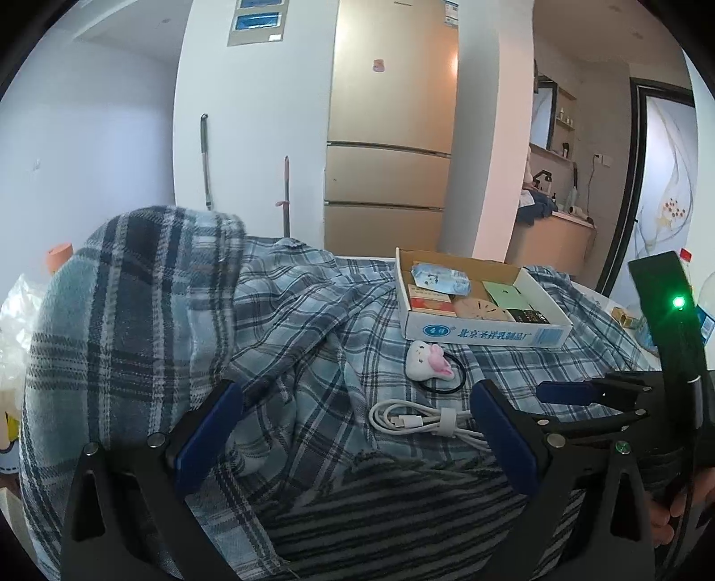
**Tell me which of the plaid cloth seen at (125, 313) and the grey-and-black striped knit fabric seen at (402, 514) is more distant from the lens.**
That's the grey-and-black striped knit fabric.

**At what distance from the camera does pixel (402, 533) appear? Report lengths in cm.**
It's about 10.2 centimetres away.

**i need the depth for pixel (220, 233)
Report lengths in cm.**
10.3 centimetres.

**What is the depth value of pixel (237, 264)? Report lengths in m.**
Close to 0.109 metres.

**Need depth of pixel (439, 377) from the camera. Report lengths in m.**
Its depth is about 0.251 metres.

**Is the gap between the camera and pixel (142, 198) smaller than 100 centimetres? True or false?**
false

